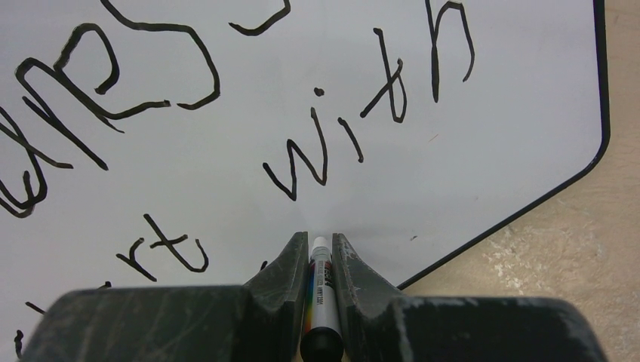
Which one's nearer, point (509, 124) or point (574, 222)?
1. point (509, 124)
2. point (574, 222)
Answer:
1. point (509, 124)
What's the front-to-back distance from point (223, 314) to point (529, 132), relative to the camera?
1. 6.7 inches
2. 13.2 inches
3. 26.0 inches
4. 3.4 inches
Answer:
1. 6.7 inches
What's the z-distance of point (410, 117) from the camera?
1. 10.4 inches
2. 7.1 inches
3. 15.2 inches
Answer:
2. 7.1 inches
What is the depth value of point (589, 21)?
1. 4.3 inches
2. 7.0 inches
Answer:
2. 7.0 inches
